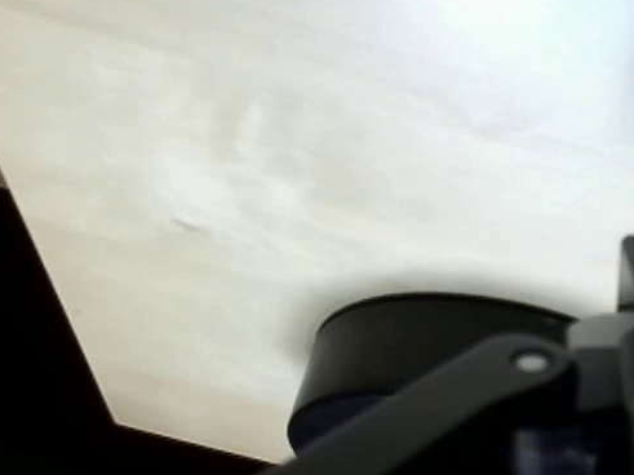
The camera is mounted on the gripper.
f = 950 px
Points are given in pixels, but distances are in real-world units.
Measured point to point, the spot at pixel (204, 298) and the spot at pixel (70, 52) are 10.5 centimetres apart.
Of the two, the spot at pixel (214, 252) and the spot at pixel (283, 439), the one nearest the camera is the spot at pixel (214, 252).
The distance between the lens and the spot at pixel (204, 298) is 29.9 centimetres.
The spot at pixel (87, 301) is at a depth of 32.8 centimetres.
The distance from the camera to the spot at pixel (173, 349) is 34.1 centimetres.
